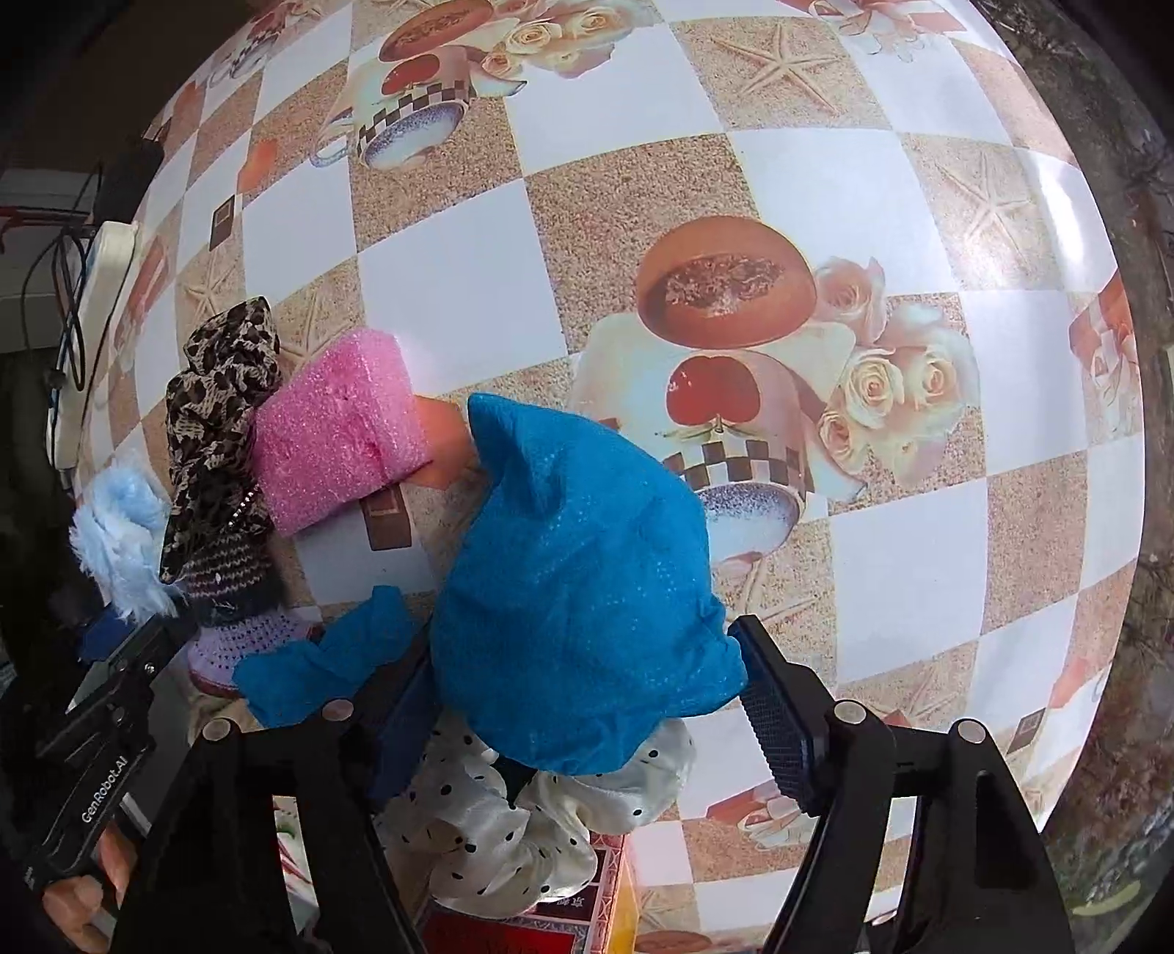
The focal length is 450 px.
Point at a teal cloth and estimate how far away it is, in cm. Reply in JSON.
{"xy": [580, 617], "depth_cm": 7.6}
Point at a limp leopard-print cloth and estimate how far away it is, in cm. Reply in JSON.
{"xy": [213, 398], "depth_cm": 9.9}
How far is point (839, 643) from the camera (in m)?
0.131
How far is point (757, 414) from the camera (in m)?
0.121
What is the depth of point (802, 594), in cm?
13.0
